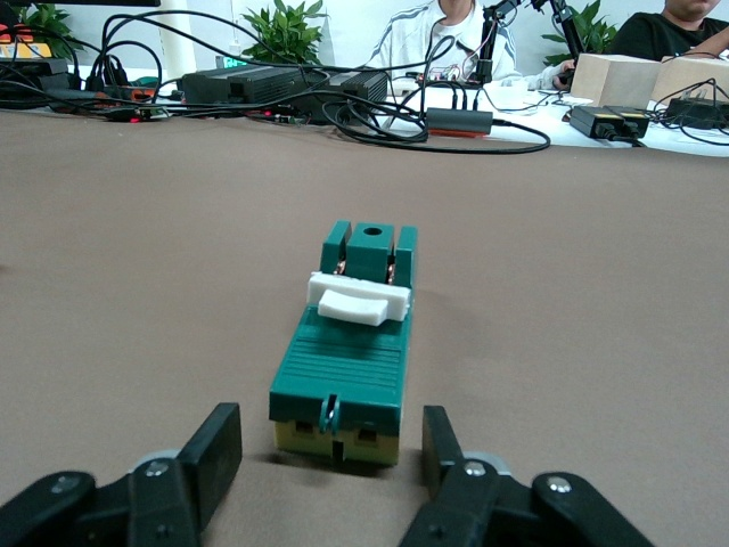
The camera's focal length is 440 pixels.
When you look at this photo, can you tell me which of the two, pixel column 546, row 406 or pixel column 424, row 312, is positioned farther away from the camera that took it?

pixel column 424, row 312

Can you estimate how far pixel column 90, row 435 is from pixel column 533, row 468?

6.2 in

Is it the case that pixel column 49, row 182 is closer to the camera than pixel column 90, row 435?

no

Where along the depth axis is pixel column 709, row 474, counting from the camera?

6.0 in

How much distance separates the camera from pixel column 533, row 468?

6.0 in

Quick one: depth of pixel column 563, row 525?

3.7 in

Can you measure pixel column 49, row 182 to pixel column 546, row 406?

17.4 in

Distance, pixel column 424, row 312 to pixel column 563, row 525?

5.7 in

